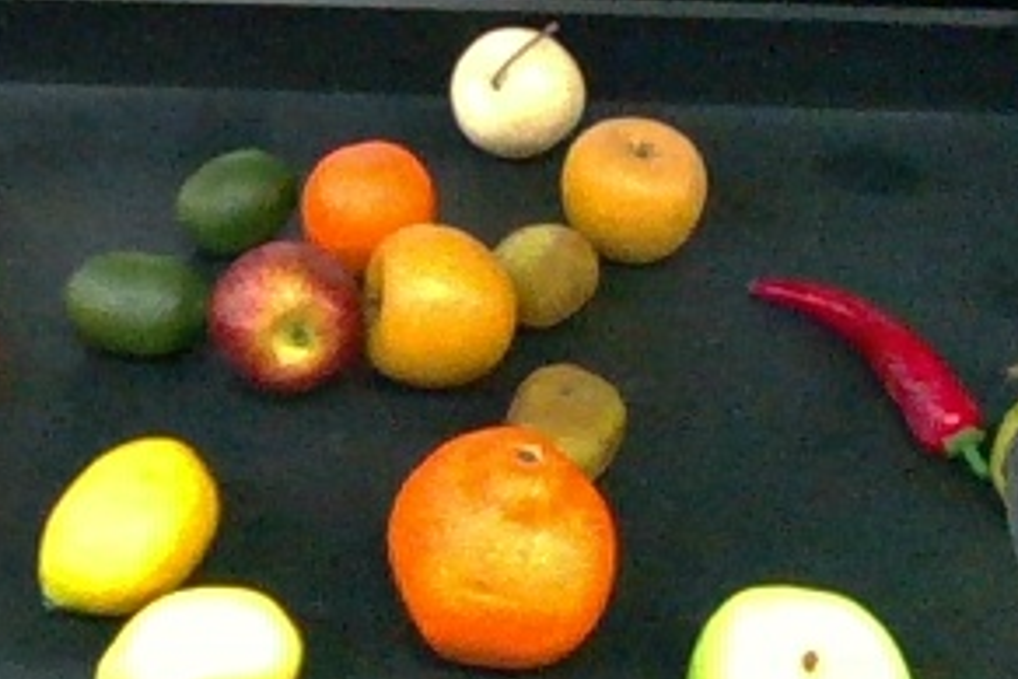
Suppose the red chili @ (x=918, y=376) and the orange @ (x=498, y=533) swapped spots. In the image, which side of the red chili @ (x=918, y=376) would the orange @ (x=498, y=533) then be on: left or right? Answer: right
Were the photo printed and hung upside down on a wall, which of the orange @ (x=498, y=533) or the red chili @ (x=918, y=376) would be seen nearer the ceiling? Answer: the orange
Would choosing the red chili @ (x=918, y=376) be an error if the request was for whichever of the red chili @ (x=918, y=376) and the orange @ (x=498, y=533) is further right in the image? Answer: no
